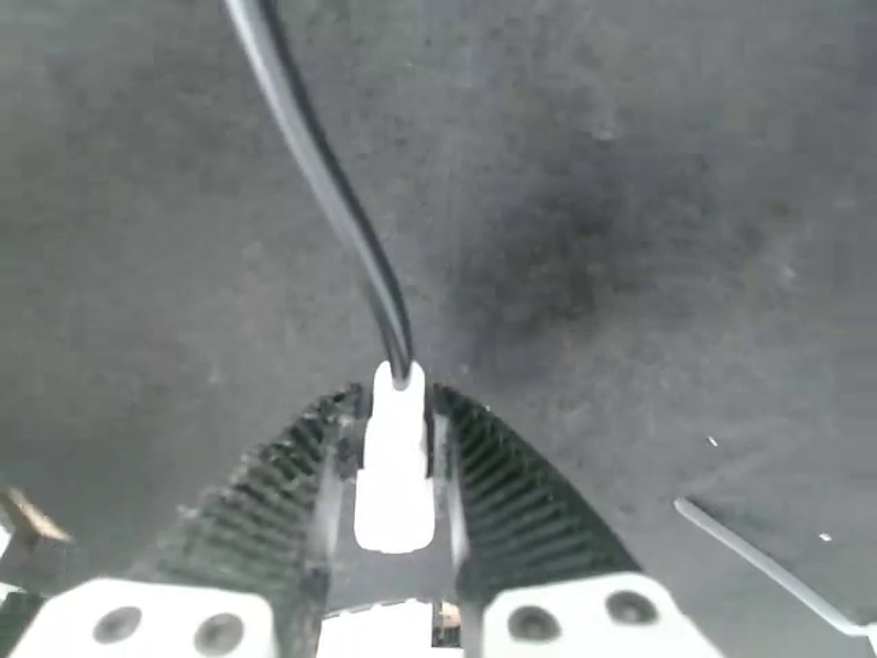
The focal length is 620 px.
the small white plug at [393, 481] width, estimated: 13 mm
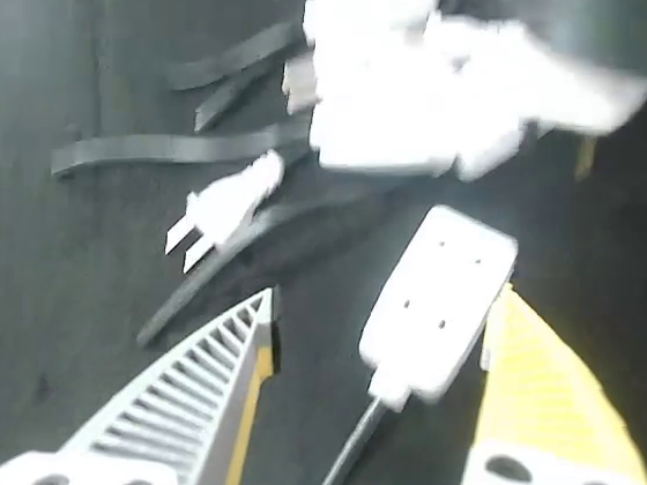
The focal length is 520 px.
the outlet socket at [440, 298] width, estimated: 32 mm
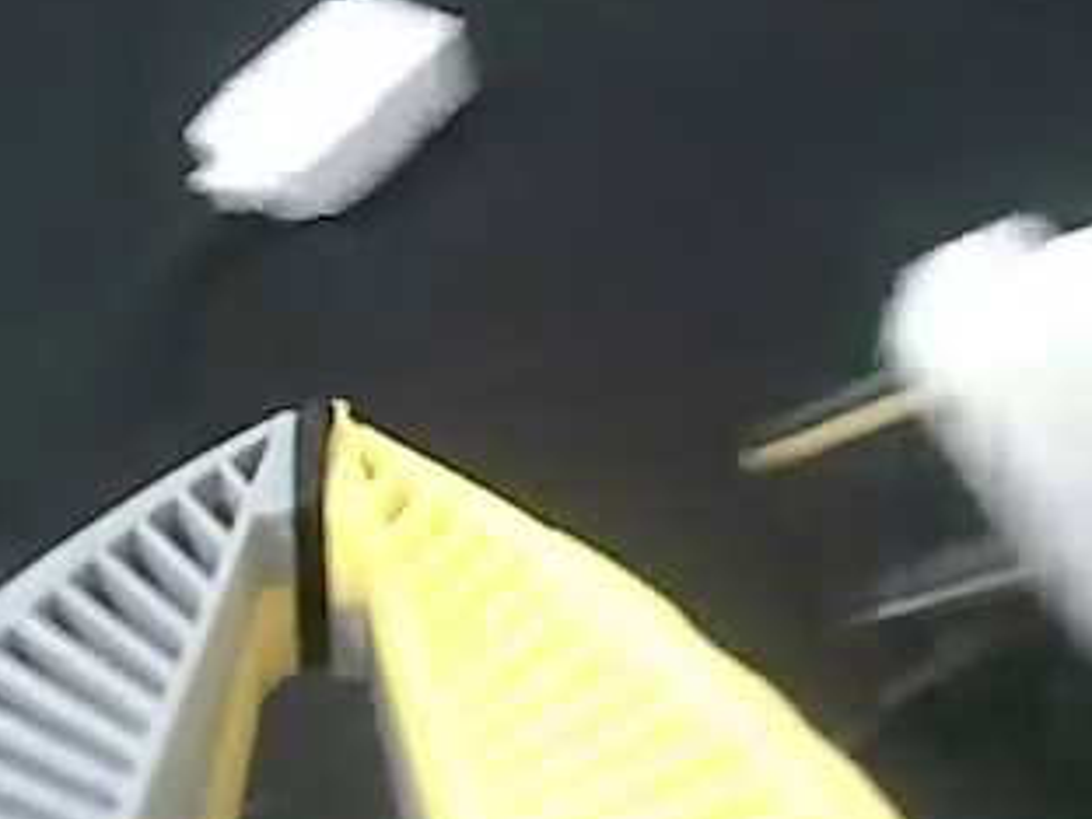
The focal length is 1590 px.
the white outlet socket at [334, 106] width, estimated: 61 mm
